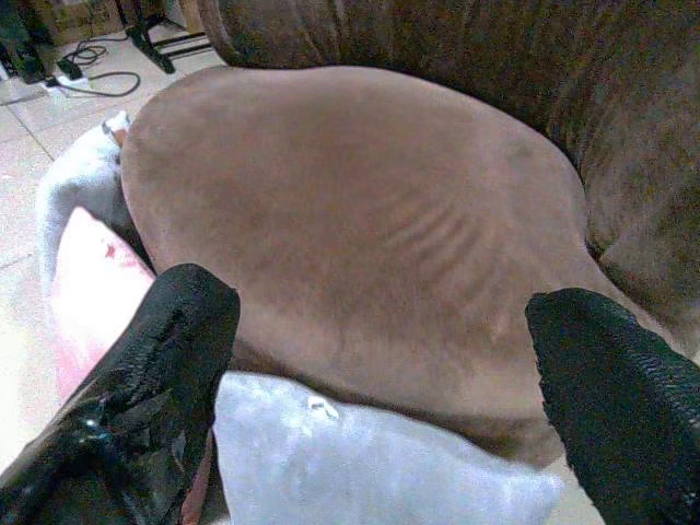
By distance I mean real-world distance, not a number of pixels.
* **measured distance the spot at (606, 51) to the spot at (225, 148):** 437mm
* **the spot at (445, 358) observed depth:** 352mm
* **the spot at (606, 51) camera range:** 485mm
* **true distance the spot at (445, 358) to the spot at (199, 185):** 311mm
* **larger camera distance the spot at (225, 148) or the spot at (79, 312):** the spot at (225, 148)
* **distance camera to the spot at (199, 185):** 476mm
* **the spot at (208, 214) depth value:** 448mm
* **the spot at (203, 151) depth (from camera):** 510mm
